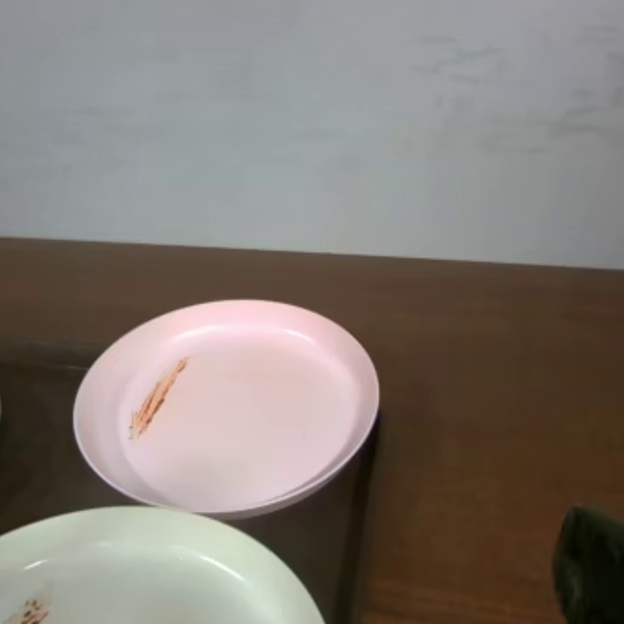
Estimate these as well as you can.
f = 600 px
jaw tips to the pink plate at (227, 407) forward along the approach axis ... 0.27 m
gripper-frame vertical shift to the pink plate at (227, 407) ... 0.15 m down
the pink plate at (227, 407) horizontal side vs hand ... left
